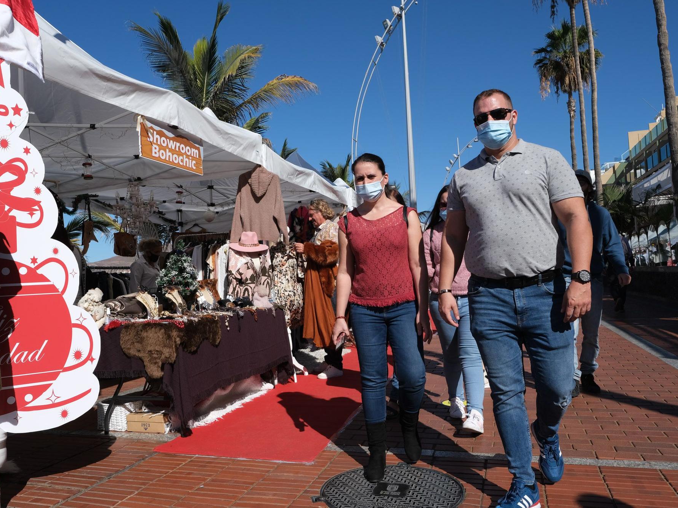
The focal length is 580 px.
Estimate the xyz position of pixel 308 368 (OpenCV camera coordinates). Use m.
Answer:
(-0.43, 1.57, 7.99)

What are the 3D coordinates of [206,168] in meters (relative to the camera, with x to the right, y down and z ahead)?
(-1.93, -1.25, 8.40)

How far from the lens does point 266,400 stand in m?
6.00

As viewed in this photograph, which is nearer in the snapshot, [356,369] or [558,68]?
[356,369]

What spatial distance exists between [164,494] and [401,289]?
188 centimetres

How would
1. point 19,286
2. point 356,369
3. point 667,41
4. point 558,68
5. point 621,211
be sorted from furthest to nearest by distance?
point 558,68 → point 621,211 → point 667,41 → point 356,369 → point 19,286

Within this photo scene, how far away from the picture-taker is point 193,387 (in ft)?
15.6

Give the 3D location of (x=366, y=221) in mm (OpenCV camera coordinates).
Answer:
(178, -207, 3747)

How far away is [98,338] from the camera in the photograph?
366 cm

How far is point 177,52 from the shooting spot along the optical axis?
19.0 m

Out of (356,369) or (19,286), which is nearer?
(19,286)

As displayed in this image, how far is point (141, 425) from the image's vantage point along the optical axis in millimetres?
4873

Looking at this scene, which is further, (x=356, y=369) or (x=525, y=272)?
(x=356, y=369)

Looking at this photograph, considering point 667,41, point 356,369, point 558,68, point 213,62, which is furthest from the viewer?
point 558,68

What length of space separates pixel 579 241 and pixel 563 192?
25 cm

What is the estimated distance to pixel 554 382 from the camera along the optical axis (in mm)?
2928

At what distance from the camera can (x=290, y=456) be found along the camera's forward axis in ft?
13.5

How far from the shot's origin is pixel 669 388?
19.2 ft

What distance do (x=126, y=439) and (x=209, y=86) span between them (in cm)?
1655

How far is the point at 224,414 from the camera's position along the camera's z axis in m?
5.44

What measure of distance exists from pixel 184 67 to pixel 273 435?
668 inches

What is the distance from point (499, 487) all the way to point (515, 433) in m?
0.65

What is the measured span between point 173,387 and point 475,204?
290cm
